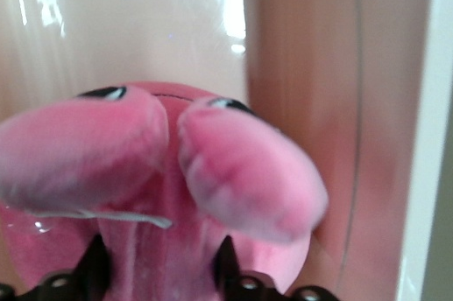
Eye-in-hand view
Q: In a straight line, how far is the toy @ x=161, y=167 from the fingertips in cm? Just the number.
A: 5.7
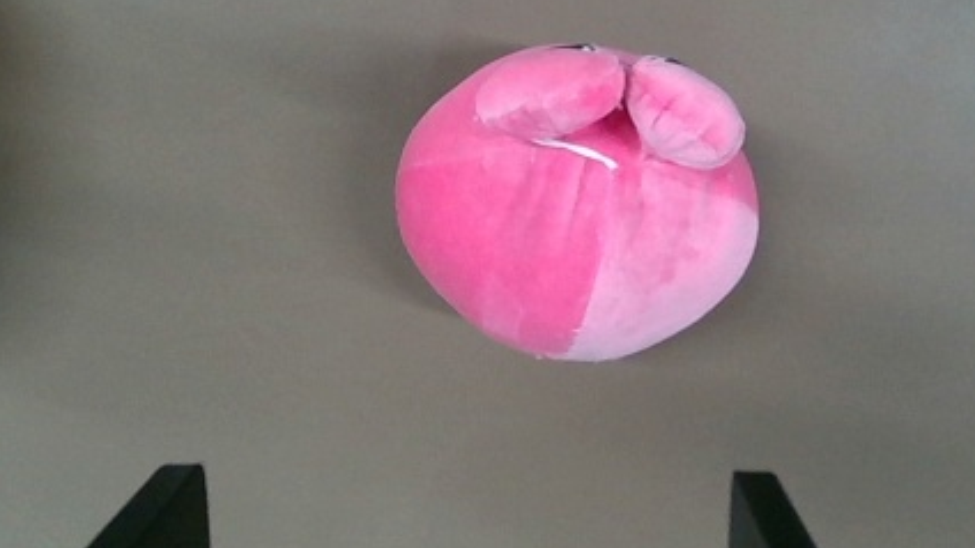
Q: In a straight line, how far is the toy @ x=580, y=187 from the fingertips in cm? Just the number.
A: 23.7
